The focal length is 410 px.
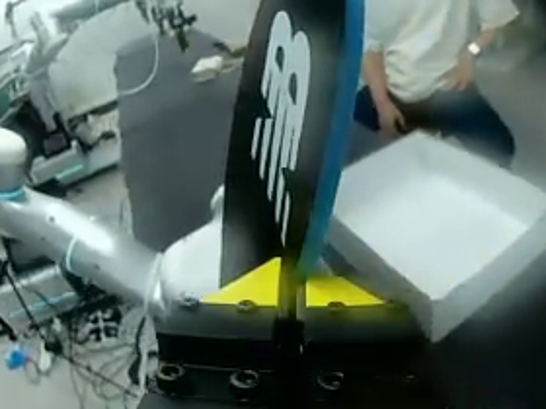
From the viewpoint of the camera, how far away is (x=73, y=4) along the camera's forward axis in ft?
3.94

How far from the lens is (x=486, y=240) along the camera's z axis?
0.66m

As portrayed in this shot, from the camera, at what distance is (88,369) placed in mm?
1643

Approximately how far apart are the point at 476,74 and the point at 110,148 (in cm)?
330.7

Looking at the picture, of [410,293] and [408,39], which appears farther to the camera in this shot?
[408,39]

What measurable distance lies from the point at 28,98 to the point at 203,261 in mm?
3665

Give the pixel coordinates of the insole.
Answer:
[297,108]

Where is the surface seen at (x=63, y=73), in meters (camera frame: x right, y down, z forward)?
(-2.363, -1.336, 3.999)

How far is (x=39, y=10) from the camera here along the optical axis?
44.30 inches

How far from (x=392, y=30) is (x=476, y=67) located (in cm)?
208.7

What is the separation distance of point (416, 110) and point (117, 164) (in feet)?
9.32

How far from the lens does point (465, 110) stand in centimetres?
127.6

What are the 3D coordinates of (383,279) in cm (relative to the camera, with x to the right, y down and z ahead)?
(16.9, 12.3, 62.8)

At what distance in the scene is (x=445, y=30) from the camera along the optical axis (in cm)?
124.5

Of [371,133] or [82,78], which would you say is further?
[82,78]

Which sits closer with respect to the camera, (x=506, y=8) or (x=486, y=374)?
(x=486, y=374)

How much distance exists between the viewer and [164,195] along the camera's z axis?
1.14 m

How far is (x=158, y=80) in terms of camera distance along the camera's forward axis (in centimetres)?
220.6
